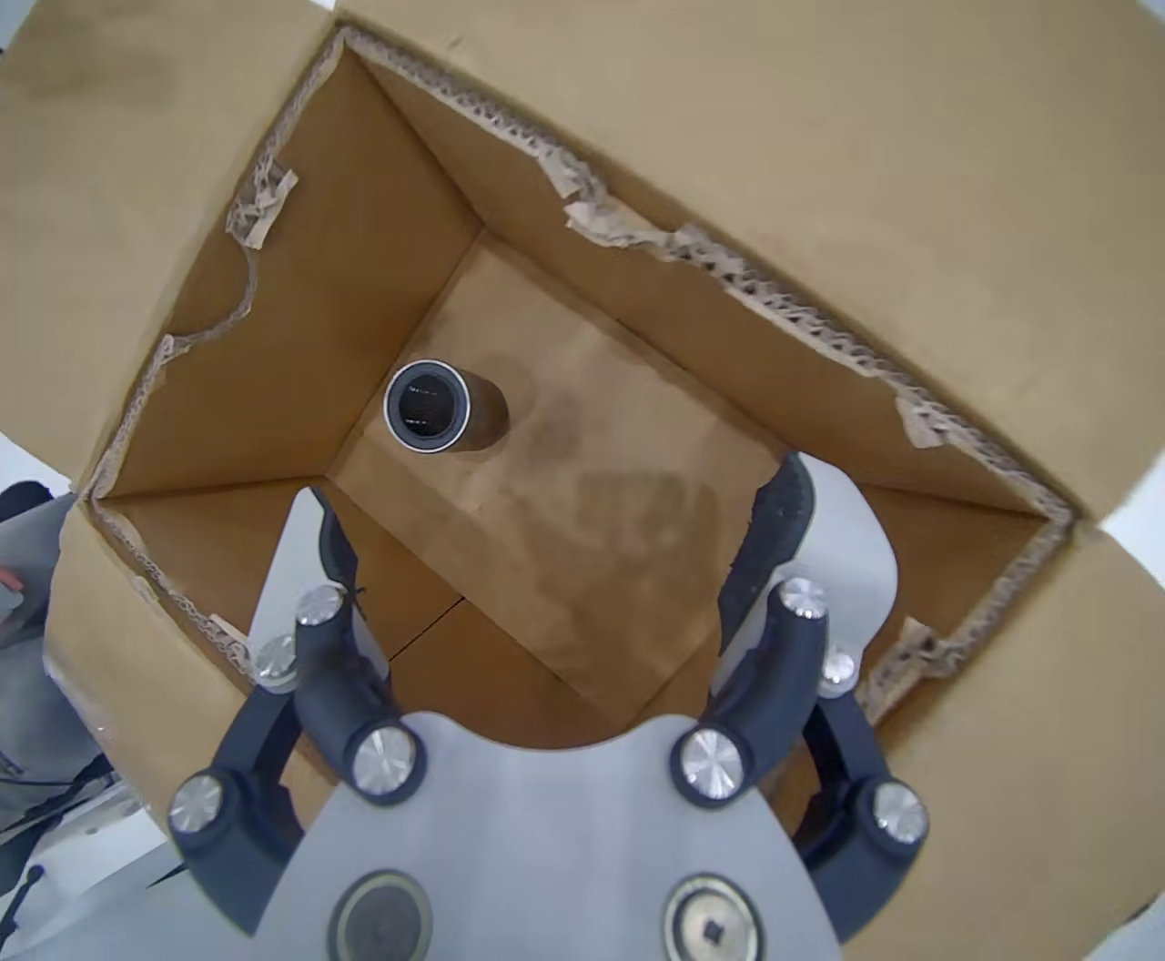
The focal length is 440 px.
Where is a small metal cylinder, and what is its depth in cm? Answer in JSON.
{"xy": [439, 409], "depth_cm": 25.4}
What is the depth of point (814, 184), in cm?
11.3
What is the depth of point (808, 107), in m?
0.111
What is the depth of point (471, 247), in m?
0.297
